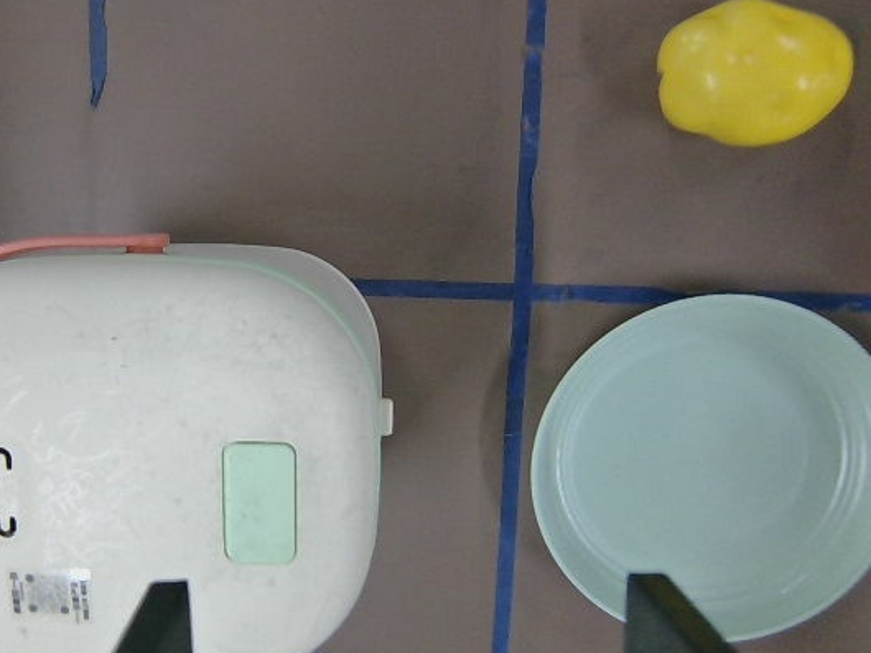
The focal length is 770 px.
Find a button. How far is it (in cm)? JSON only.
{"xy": [257, 469], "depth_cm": 26.8}
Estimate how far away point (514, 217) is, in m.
0.428
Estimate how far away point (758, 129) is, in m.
0.376
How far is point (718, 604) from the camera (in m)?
0.443
